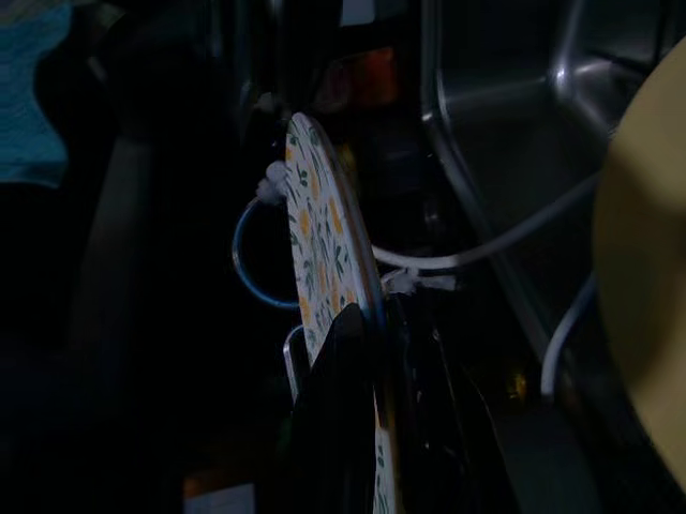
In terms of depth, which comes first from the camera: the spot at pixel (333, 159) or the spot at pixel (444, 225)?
The spot at pixel (333, 159).
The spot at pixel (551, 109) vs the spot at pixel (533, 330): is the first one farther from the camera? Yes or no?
Yes.
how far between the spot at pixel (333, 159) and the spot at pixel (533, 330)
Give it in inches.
16.1 inches.
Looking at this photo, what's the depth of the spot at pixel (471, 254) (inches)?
15.2 inches.
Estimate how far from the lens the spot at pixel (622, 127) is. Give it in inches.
7.3 inches.
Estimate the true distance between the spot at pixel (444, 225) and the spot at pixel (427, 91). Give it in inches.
8.4 inches.
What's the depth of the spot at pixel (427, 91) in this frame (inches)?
26.5 inches.
